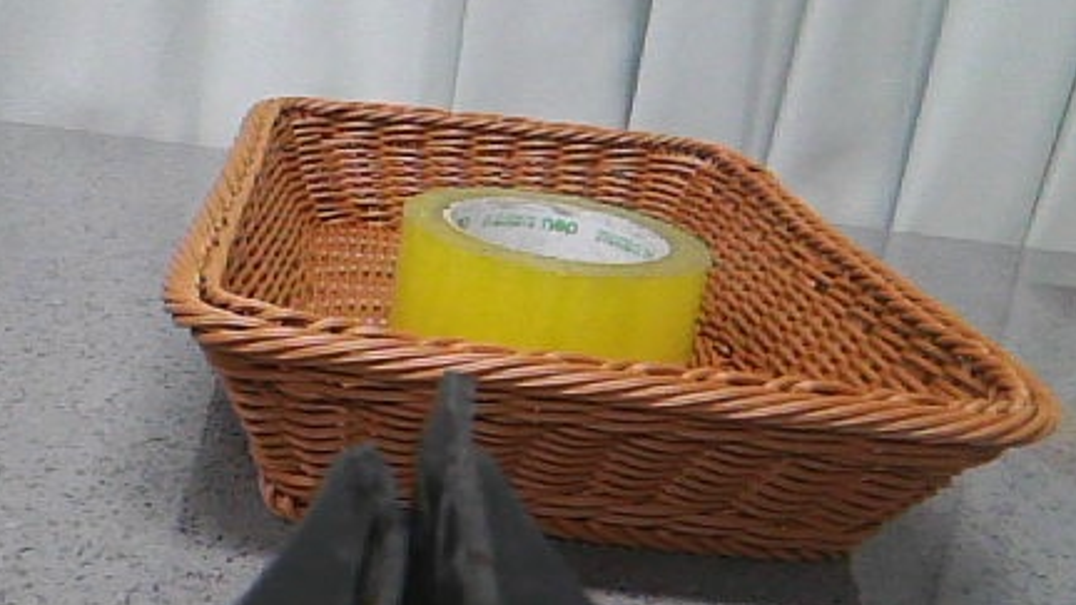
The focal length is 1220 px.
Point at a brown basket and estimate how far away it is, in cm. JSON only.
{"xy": [835, 397], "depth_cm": 31.1}
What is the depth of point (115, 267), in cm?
53.7
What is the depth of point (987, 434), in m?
0.309
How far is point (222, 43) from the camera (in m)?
0.768
